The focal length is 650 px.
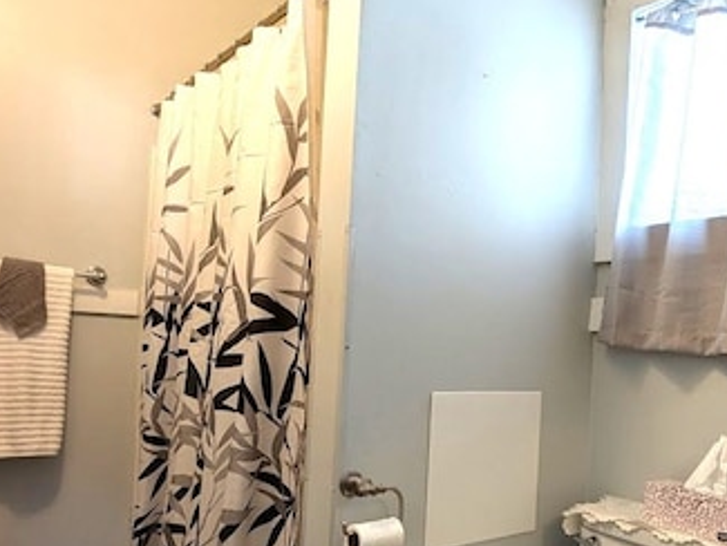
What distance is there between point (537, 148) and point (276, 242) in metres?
0.67

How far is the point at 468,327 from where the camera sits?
1.46 meters

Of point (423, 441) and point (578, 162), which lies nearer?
point (423, 441)

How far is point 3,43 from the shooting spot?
8.11 feet

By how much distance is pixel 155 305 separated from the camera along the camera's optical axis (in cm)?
219

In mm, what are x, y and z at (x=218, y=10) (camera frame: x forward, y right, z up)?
(2864, -552, 1038)

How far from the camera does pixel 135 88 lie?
2684mm

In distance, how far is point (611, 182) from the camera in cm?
165

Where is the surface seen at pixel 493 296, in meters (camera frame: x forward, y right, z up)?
(1.50, 0.31, -0.06)

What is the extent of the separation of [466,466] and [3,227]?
1.84 meters

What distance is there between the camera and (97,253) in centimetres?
258

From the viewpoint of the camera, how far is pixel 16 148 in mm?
2481

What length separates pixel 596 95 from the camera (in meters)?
1.71

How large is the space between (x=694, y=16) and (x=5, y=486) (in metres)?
2.55

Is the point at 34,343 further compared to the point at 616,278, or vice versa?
the point at 34,343

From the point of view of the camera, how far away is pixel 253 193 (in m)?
1.69

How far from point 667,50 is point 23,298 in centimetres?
212

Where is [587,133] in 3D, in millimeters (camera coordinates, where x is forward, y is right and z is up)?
(1687, 597, 366)

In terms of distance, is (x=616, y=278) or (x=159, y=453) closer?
(x=616, y=278)

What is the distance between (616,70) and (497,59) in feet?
1.26

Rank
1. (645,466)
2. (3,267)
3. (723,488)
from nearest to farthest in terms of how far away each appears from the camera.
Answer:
(723,488), (645,466), (3,267)

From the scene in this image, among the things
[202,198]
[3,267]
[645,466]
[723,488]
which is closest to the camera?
[723,488]

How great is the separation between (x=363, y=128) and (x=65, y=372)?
64.2 inches
